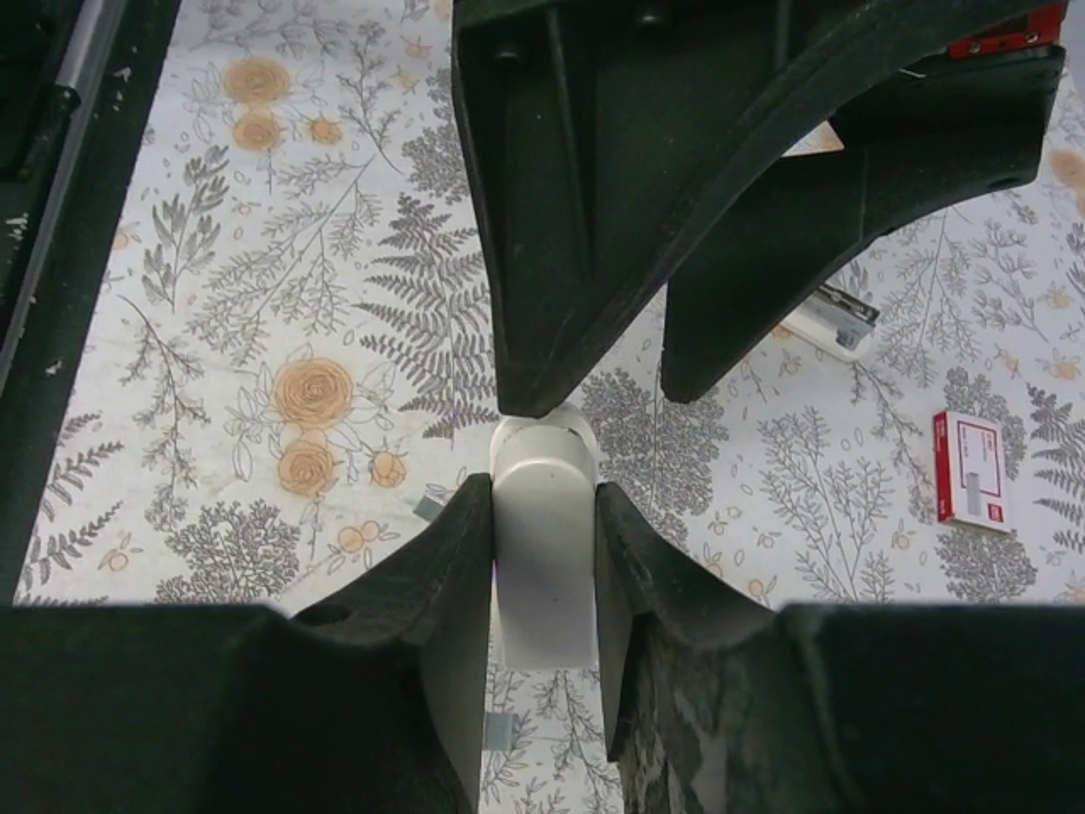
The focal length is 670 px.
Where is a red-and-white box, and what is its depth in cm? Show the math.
Pixel: (970, 458)
Edge pixels: (968, 416), (974, 525)
Size in pixels = √((974 − 968)² + (525 − 416)²) = 109 px
Actual size ≈ 6.7 cm
Depth = focal length × actual size / size in pixels = 670 × 6.7 / 109 = 41.2 cm
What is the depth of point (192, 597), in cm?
29.9
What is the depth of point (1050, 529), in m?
0.394
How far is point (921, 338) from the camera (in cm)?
43.0
